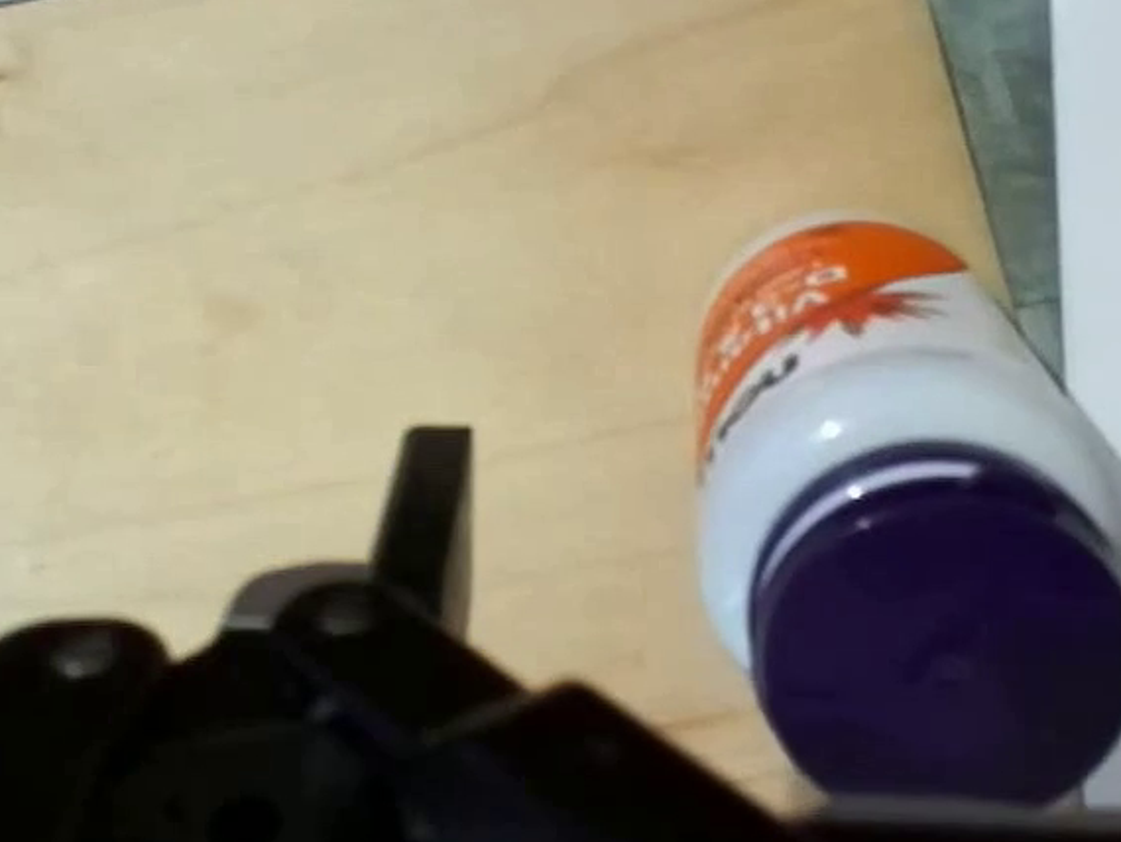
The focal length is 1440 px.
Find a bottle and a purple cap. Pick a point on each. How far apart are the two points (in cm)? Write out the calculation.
Bottle: pixel (907, 532), depth ~ 15.3 cm
Purple cap: pixel (943, 620), depth ~ 15.5 cm
Offset in the image plane ~ 1.1 cm
Depth offset = 15.5 - 15.3 = 0.2 cm
Distance = sqrt(offset in the image plane**2 + depth offset**2) = sqrt(1.1**2 + 0.2**2) = 1.1 cm
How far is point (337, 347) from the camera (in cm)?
25.8
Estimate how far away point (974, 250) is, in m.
0.249
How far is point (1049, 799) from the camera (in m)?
0.158
